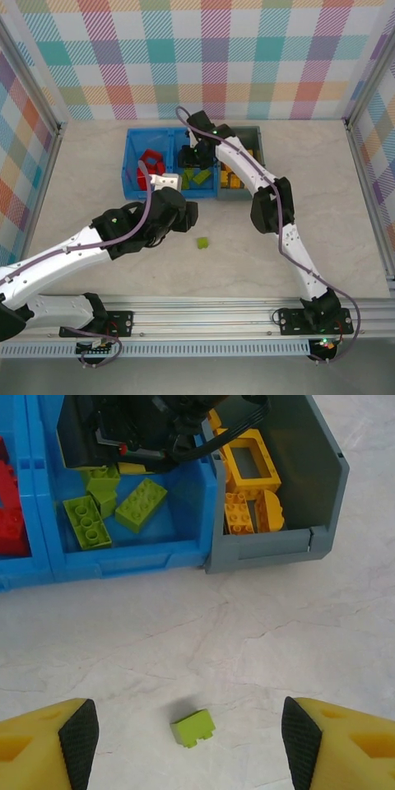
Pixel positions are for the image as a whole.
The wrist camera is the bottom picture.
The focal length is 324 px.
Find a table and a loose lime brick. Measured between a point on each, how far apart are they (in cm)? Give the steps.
Table: pixel (356, 625), depth ≈ 39.8 cm
Loose lime brick: pixel (193, 727), depth ≈ 28.1 cm
Offset in the image plane ≈ 21.9 cm
Depth offset = 39.8 - 28.1 = 11.7 cm
Distance = sqrt(offset in the image plane^2 + depth offset^2) = sqrt(21.9^2 + 11.7^2) = 24.8 cm
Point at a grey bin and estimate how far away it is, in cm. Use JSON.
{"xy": [324, 477], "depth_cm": 35.7}
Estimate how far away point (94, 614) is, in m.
0.333
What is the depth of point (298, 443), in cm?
38.8
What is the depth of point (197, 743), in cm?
28.0
